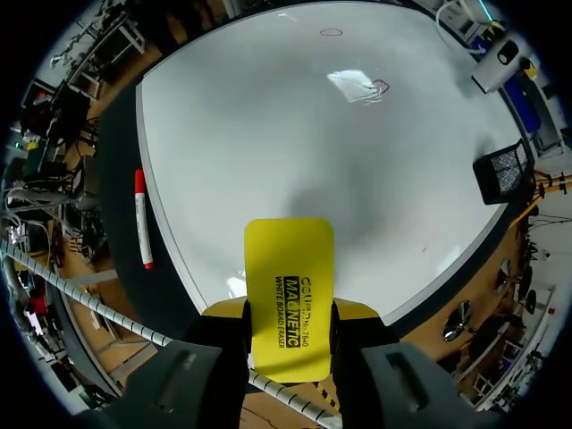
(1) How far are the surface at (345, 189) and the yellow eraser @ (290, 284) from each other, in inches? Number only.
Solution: 5.2
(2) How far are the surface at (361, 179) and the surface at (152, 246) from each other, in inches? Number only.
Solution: 11.0
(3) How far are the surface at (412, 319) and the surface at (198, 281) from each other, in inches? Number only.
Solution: 10.9
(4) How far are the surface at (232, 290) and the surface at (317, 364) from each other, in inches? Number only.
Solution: 5.4
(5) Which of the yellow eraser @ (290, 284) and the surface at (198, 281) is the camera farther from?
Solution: surface at (198, 281)
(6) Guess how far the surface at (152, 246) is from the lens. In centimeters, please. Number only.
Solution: 20.7
